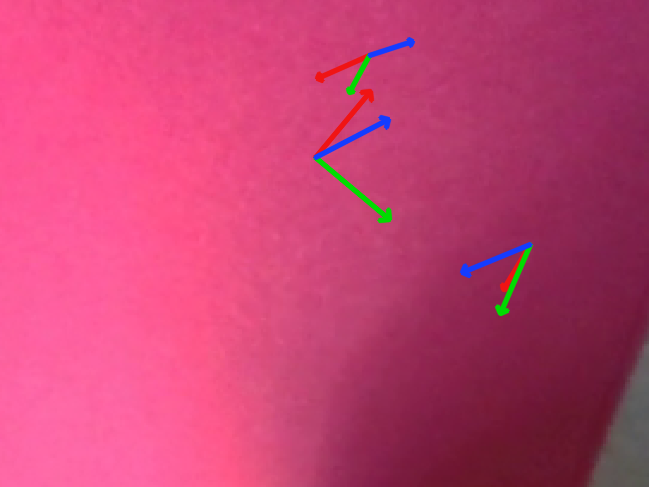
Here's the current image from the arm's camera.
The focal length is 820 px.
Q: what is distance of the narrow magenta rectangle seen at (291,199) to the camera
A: 73 millimetres
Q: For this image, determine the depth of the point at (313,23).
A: 66 millimetres
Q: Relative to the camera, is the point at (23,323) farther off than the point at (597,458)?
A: yes
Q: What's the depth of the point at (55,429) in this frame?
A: 109 millimetres
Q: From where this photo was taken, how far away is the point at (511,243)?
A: 62 millimetres
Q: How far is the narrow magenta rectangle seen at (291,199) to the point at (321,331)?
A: 12 millimetres
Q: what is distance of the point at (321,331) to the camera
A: 76 millimetres
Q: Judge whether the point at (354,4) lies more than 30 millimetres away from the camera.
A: yes
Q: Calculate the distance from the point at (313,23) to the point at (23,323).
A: 60 millimetres
